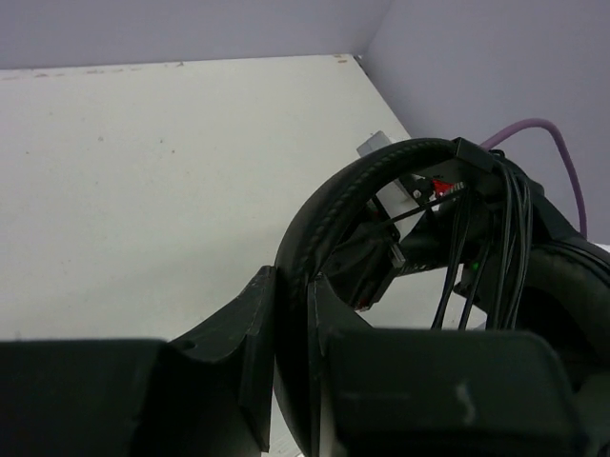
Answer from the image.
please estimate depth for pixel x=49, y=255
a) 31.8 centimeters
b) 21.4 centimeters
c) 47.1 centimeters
c
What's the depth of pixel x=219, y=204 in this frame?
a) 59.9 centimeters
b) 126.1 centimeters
a
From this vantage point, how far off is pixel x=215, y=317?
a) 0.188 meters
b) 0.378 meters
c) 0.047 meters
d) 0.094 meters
d
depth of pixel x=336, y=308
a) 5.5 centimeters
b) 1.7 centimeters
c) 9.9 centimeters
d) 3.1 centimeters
c
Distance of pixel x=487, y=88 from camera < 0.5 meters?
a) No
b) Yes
a
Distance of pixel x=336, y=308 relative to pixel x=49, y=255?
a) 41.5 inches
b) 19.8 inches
b
